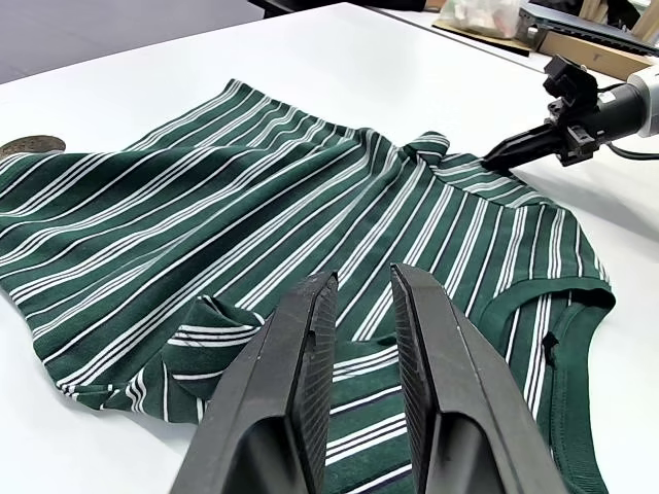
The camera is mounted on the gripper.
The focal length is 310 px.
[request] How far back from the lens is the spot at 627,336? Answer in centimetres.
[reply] 24 cm, roughly.
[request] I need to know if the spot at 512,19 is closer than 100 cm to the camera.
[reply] yep
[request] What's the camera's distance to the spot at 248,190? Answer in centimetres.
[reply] Close to 27 cm.
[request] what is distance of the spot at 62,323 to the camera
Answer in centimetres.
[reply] Maybe 17 cm.
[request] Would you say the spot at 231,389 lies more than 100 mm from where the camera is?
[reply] nope
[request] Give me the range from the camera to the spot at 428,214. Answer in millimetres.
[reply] Maybe 294 mm.
